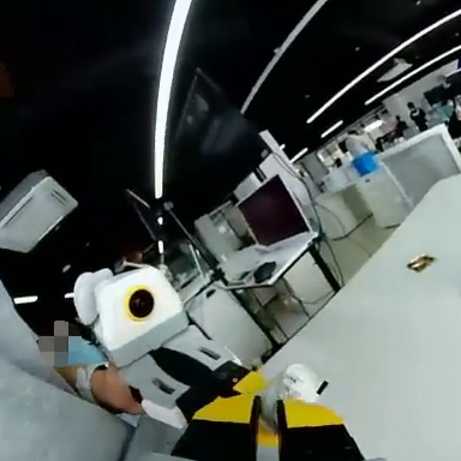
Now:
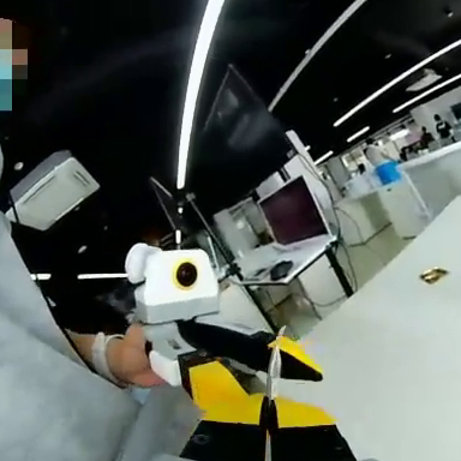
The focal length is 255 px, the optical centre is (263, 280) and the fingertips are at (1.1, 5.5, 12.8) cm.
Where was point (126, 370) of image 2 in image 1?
[112, 398]
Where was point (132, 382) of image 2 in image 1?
[121, 408]
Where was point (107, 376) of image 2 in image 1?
[95, 401]
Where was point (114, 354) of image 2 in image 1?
[99, 383]
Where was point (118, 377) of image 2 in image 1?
[106, 402]
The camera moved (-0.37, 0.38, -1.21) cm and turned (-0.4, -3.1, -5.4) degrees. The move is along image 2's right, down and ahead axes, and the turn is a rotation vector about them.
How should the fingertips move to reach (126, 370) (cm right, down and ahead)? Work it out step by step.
Match in image 1: (112, 398)
Lens distortion: too large to triangulate
Depth ≈ 24.2 cm
Right of the camera ≈ -15.2 cm
Down from the camera ≈ 10.0 cm
Offset = (right, down, depth) - fingertips = (-15.2, 10.0, 24.2) - (1.1, 5.5, 12.8) = (-16.3, 4.5, 11.4) cm
If I closed now, would that point be between the fingertips? no
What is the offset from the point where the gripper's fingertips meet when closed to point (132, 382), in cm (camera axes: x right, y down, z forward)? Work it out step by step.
Match in image 1: (121, 408)
Lens distortion: too large to triangulate
Depth ≈ 25.0 cm
Right of the camera ≈ -15.1 cm
Down from the camera ≈ 11.8 cm
Offset = (right, down, depth) - fingertips = (-15.1, 11.8, 25.0) - (1.1, 5.5, 12.8) = (-16.2, 6.3, 12.2) cm
If I closed now, would that point be between the fingertips? no
